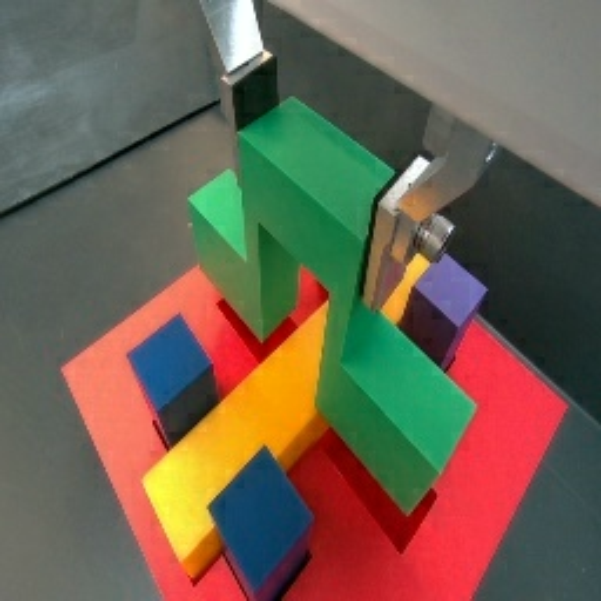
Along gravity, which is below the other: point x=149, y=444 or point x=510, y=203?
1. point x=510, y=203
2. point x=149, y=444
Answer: 2
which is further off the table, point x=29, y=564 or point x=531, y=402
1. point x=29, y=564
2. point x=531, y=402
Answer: 2
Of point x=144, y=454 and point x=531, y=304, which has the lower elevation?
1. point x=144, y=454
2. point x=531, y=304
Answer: 2
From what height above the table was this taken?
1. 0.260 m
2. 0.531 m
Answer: 1
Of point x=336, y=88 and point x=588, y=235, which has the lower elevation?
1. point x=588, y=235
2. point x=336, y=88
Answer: 2
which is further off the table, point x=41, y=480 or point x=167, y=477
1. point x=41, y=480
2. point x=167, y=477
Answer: 2
